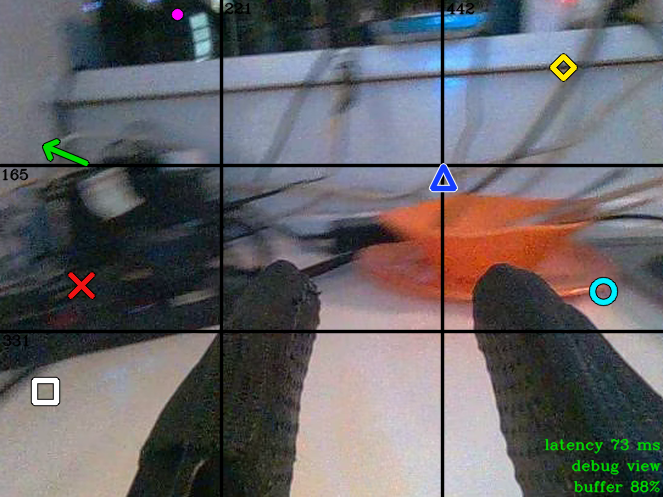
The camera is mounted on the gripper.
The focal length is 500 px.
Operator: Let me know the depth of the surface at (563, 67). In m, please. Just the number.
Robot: 0.567
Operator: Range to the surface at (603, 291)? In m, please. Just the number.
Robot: 0.415
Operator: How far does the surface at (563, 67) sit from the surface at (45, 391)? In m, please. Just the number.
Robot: 0.602
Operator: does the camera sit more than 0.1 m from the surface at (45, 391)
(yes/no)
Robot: yes
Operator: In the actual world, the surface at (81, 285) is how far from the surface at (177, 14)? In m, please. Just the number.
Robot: 0.424
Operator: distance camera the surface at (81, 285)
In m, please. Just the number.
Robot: 0.389
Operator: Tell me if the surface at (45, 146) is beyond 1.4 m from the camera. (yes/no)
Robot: no
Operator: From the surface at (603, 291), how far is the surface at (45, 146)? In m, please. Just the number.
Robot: 0.662
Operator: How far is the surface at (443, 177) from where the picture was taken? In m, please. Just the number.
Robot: 0.615
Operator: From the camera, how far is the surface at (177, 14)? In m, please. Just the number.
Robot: 0.651
